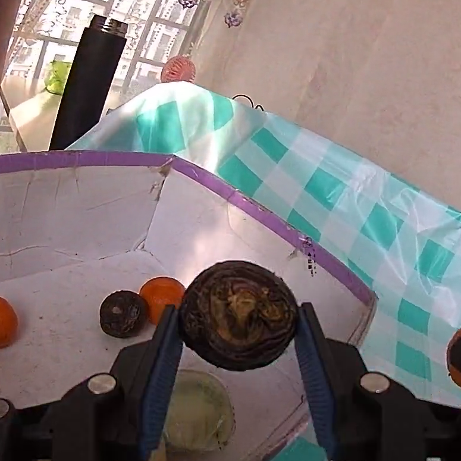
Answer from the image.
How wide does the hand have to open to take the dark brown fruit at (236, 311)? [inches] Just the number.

1.4

